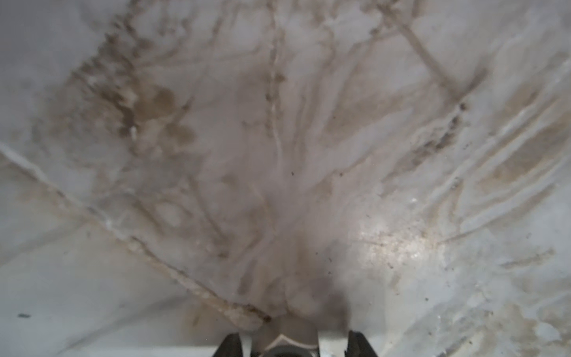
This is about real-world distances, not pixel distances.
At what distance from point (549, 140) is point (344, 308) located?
0.269 ft

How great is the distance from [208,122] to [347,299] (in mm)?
73

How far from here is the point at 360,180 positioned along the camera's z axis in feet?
0.267

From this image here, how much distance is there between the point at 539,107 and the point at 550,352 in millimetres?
96

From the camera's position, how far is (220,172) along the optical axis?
0.265 ft

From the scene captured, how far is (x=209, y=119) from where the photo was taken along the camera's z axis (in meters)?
0.077

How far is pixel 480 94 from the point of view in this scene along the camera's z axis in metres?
0.075

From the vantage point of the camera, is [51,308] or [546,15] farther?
[51,308]

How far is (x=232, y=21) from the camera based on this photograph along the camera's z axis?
71 millimetres

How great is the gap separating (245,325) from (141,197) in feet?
0.182

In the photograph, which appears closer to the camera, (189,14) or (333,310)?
(189,14)

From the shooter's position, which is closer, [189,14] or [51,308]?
[189,14]

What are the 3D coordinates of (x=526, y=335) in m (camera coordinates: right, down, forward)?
(0.097, 0.059, 0.097)

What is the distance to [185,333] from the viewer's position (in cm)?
9.7

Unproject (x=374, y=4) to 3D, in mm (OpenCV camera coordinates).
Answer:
(23, -41, 69)

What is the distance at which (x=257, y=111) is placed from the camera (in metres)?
0.076

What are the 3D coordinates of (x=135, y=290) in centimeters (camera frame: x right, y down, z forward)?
(-5.2, 3.7, 9.2)

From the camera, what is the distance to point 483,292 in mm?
92

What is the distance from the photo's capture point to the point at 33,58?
0.241 ft

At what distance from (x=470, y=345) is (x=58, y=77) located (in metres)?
0.161
